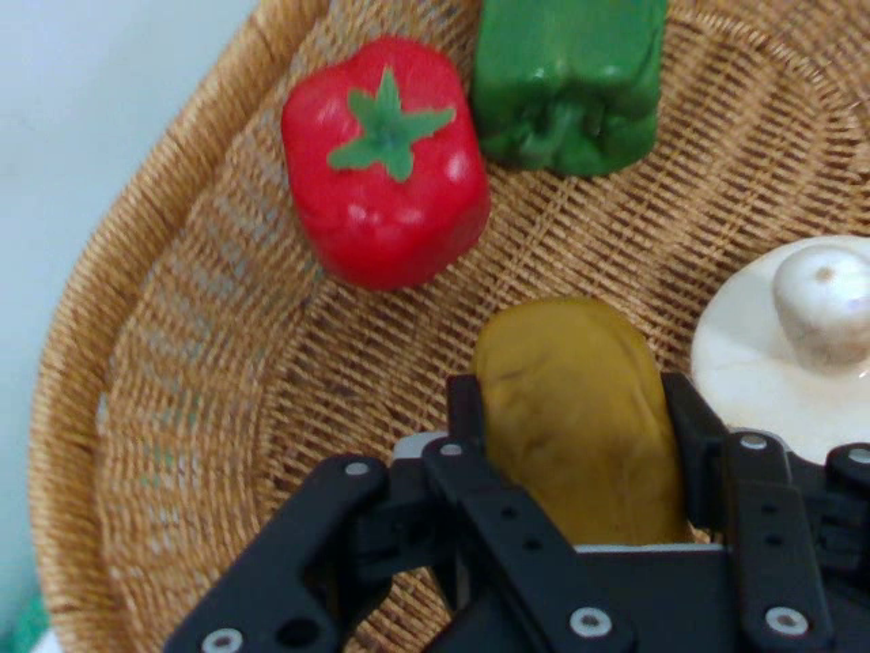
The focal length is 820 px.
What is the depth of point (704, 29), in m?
0.323
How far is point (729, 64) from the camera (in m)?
0.318
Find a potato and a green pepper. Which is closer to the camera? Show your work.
Potato: pixel (579, 416), depth ≈ 17.2 cm
Green pepper: pixel (571, 75), depth ≈ 25.9 cm
Comparison: 17.2 < 25.9
Closer: potato
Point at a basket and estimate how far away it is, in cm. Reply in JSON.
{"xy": [178, 408], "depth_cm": 29.5}
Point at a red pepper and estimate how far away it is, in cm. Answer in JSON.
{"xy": [388, 162], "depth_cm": 25.9}
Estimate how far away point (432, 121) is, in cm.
26.0
